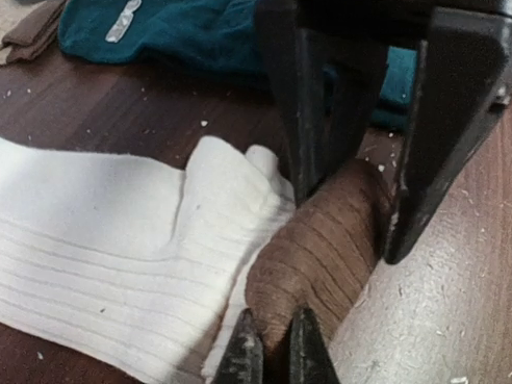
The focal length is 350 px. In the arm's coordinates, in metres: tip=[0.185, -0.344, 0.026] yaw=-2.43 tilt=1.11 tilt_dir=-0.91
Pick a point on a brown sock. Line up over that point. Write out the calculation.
Brown sock: at (317, 263)
Where the gripper would land: (275, 323)
Error right in the picture ≈ 0.011 m
Error up in the picture ≈ 0.014 m
Picture right, in the arm's axes = (cos(yaw), sin(yaw)) = (cos(-2.43), sin(-2.43)) = (-0.757, -0.653)
Picture up, in the arm's axes = (-sin(yaw), cos(yaw)) = (0.653, -0.757)
Move = error right · picture right + error up · picture up = 0.011 · (-0.757, -0.653) + 0.014 · (0.653, -0.757) = (0.001, -0.018) m
New position = tip + move = (0.185, -0.344) + (0.001, -0.018) = (0.186, -0.362) m
Length of the move = √(0.001² + (-0.018)²) = 0.018 m
Lined up before moving (within 0.02 m)? 0.018 < 0.02, so yes
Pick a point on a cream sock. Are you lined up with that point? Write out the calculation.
Cream sock: at (109, 256)
Where the gripper would land: (275, 323)
Error right in the picture ≈ -0.060 m
Error up in the picture ≈ 0.022 m
Picture right, in the arm's axes = (cos(yaw), sin(yaw)) = (cos(-2.43), sin(-2.43)) = (-0.757, -0.653)
Picture up, in the arm's axes = (-sin(yaw), cos(yaw)) = (0.653, -0.757)
Move = error right · picture right + error up · picture up = -0.060 · (-0.757, -0.653) + 0.022 · (0.653, -0.757) = (0.060, 0.023) m
New position = tip + move = (0.185, -0.344) + (0.060, 0.023) = (0.245, -0.321) m
Length of the move = √(0.060² + 0.023²) = 0.064 m
Lined up (within 0.02 m)? 0.064 ≥ 0.02, so no
